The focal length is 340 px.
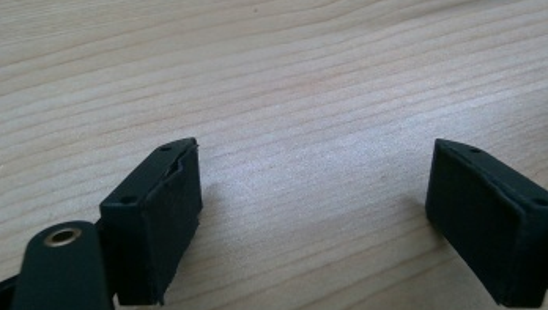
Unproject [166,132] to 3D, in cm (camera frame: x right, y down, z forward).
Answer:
(-3.8, -0.8, 12.0)

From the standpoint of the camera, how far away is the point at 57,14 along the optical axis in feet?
0.48

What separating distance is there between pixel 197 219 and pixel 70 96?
7.2 cm

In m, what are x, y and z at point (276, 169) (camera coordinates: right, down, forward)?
(0.001, 0.005, 0.113)

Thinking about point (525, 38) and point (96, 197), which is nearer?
point (96, 197)

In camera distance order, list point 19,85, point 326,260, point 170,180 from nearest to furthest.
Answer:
point 170,180, point 326,260, point 19,85

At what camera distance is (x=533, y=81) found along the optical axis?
12.7 centimetres

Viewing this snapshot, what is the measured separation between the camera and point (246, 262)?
0.328 feet

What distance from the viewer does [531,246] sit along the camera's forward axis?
2.52 inches

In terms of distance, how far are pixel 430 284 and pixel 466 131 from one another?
55 mm

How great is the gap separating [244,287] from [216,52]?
88 mm

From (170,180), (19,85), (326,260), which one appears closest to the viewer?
(170,180)

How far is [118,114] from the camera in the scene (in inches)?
4.87

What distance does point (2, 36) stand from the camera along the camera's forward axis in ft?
0.47

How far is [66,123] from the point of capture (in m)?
0.12

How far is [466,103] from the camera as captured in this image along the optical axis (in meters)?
0.12

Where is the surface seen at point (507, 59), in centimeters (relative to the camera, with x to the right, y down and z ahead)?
(9.3, -3.8, 13.2)

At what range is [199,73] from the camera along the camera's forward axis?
0.13 meters

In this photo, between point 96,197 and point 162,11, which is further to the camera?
point 162,11

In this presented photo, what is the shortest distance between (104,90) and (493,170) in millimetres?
128

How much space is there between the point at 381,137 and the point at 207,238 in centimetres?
6.7

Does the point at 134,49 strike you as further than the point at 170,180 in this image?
Yes

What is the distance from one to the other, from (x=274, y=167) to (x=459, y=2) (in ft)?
0.38
